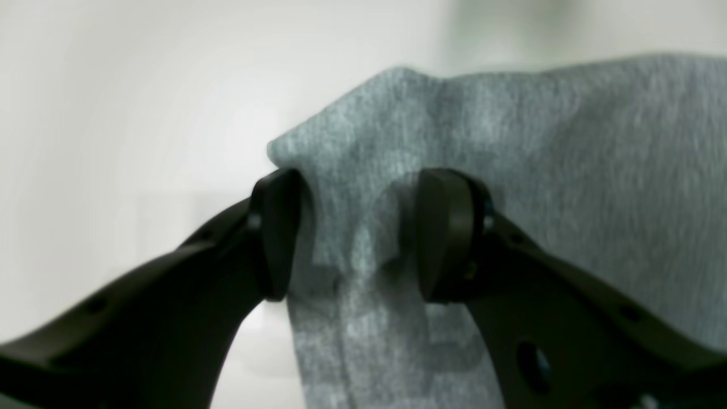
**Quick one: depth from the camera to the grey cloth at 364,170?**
About 11.0 cm

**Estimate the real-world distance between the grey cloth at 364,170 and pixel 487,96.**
About 5.3 cm

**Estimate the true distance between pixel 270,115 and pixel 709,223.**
About 18.0 cm

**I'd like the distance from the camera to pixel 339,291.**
About 11.5 cm

